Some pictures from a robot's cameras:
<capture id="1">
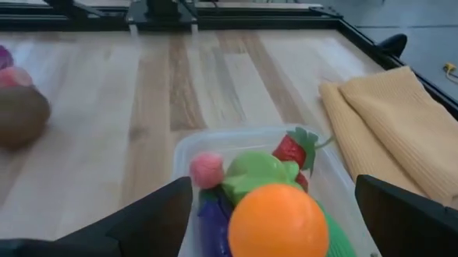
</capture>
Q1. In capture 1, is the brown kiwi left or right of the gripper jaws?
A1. left

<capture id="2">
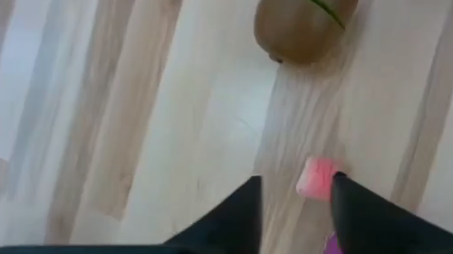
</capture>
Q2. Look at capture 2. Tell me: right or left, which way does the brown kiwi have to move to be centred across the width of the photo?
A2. left

